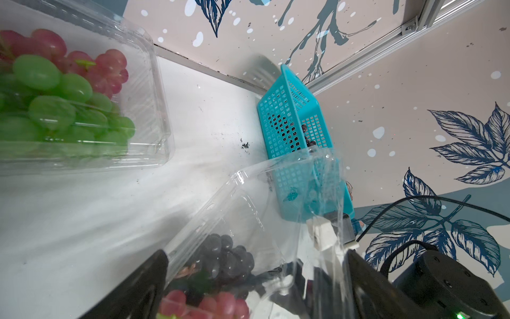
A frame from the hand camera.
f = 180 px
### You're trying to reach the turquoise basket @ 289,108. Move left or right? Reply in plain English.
Looks like right.

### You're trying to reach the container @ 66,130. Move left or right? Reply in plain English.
Looks like left.

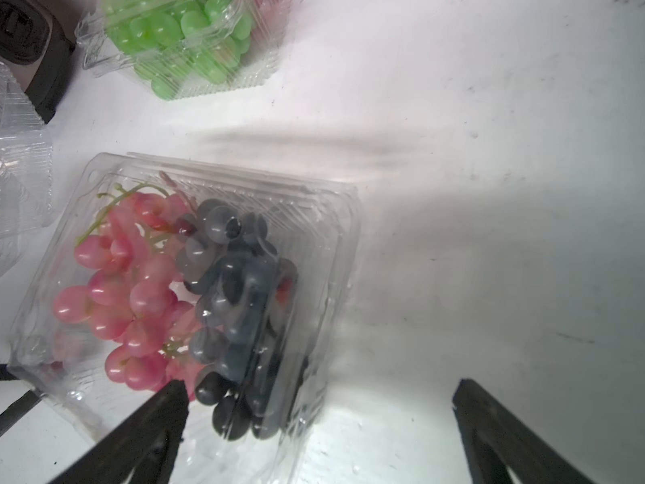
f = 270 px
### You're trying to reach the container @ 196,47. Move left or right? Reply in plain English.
Looks like left.

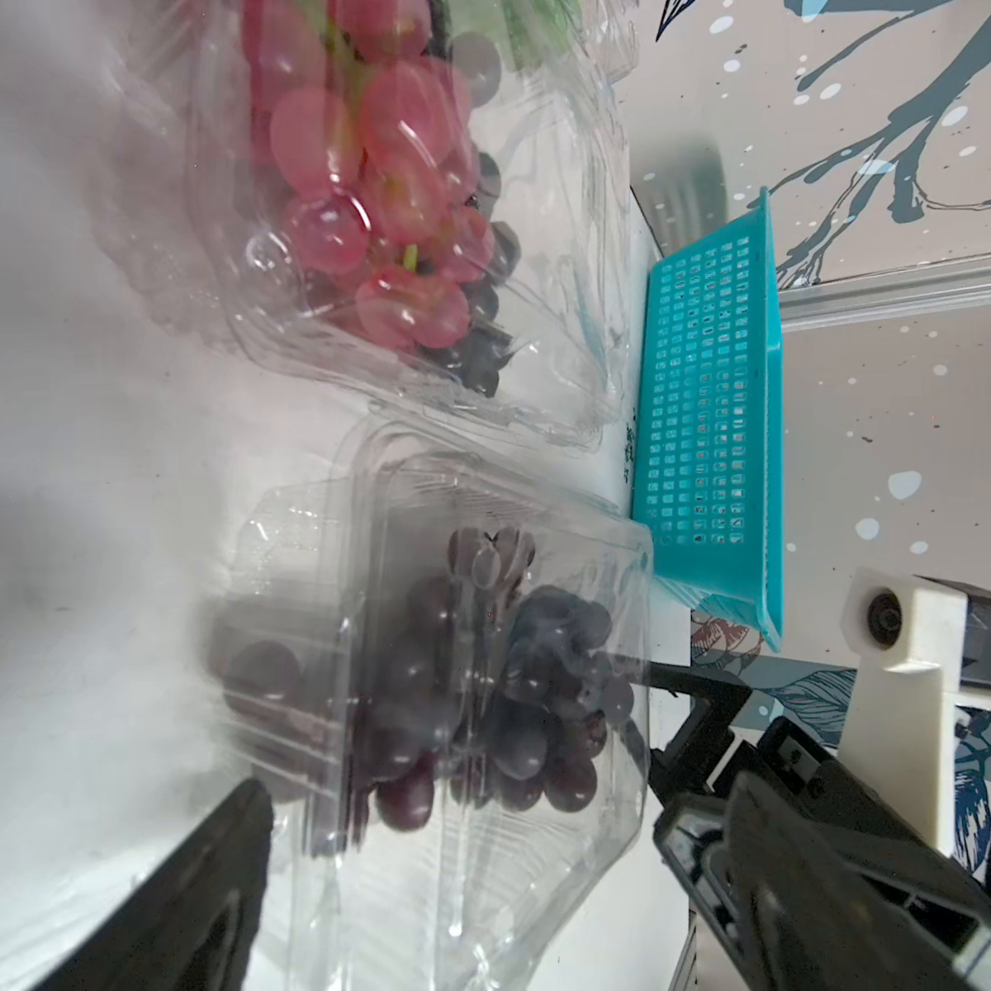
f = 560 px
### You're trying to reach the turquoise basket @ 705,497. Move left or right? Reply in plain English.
Looks like right.

